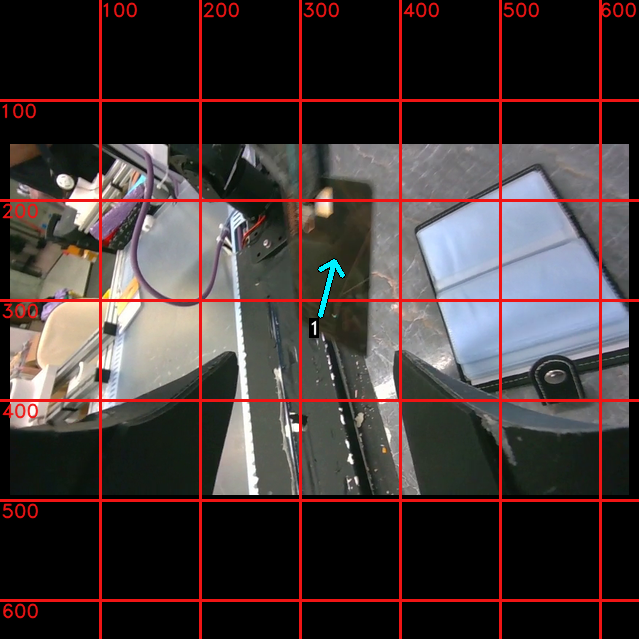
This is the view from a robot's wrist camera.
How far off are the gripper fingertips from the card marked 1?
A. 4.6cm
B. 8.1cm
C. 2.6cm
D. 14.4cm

A

